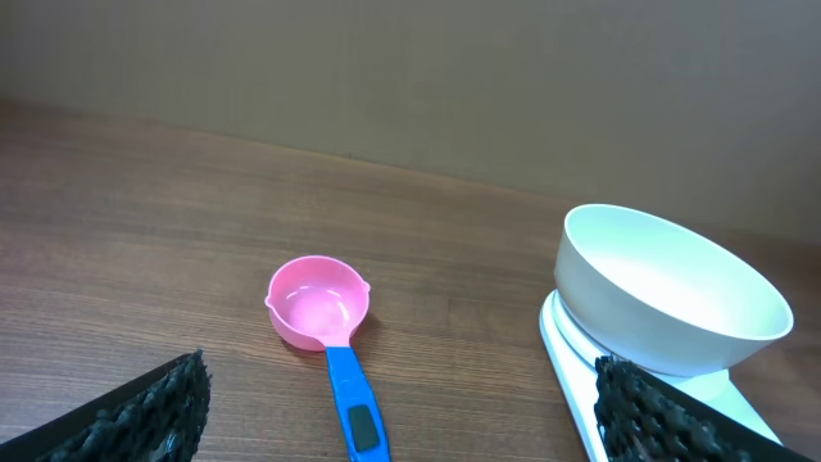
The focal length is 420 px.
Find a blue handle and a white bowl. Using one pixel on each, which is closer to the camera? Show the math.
Blue handle: at (361, 417), depth ≈ 25.3 cm
White bowl: at (685, 281), depth ≈ 37.8 cm
Comparison: 25.3 < 37.8
Closer to the camera: blue handle
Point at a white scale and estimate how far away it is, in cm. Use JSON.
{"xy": [574, 350], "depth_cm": 32.8}
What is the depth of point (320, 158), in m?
0.59
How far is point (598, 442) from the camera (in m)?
0.27
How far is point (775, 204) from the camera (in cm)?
67.1
